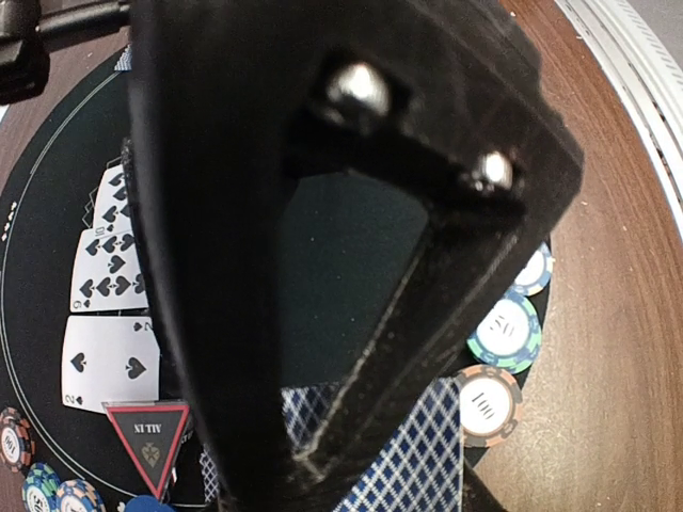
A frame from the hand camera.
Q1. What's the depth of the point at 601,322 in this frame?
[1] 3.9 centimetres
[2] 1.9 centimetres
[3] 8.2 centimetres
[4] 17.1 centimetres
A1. 4

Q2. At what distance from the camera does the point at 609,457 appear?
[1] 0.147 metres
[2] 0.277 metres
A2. 1

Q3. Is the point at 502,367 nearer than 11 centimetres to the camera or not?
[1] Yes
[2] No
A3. 2

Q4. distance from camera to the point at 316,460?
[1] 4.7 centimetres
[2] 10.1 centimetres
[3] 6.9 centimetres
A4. 1

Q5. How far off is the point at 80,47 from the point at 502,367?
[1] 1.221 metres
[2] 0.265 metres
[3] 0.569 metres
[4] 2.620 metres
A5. 3

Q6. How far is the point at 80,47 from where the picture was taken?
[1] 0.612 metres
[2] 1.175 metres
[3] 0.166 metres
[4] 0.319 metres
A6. 4

